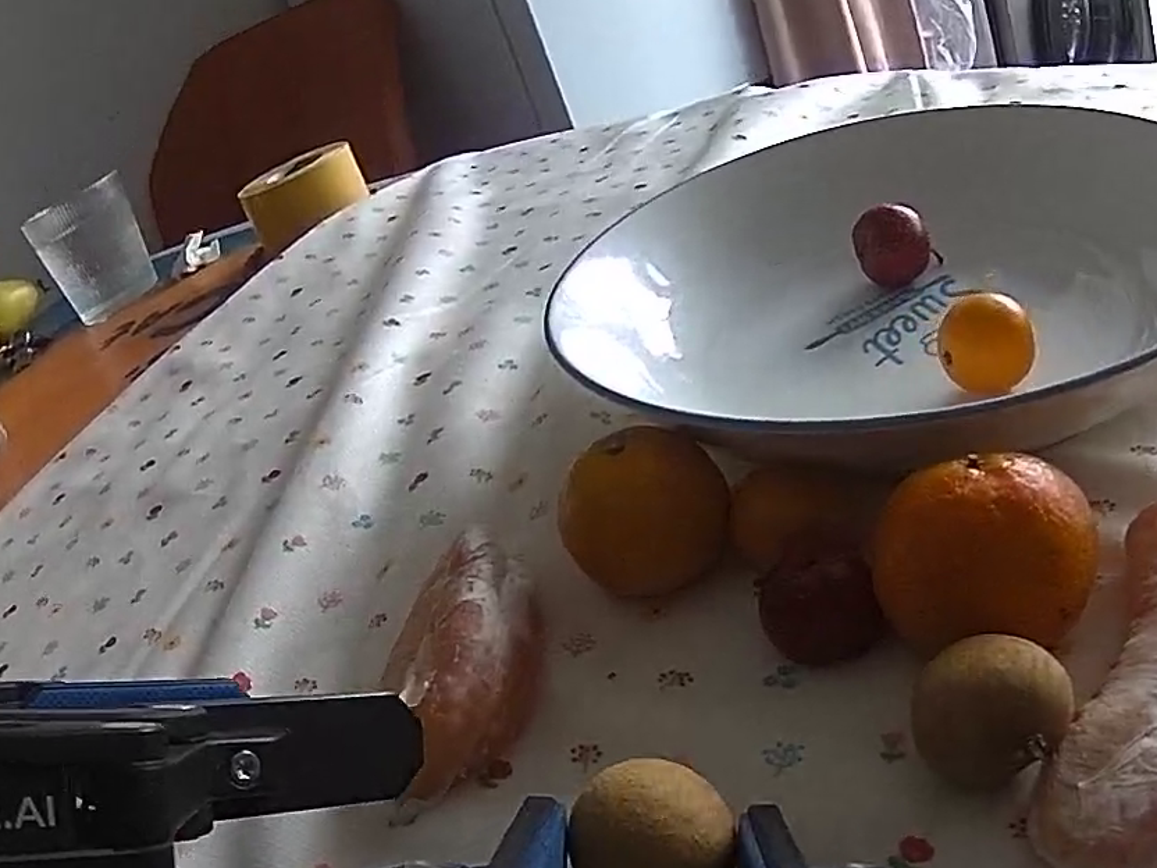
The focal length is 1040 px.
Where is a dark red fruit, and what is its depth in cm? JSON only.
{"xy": [818, 608], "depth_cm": 20.0}
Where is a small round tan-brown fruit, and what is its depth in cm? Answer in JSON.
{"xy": [654, 838], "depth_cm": 13.3}
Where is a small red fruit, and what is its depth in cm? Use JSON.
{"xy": [890, 244], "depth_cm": 29.5}
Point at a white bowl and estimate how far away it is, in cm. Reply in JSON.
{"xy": [1117, 146], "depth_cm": 28.6}
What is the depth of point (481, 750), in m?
0.21
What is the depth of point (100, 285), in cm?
68.6
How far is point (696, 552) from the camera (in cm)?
22.6
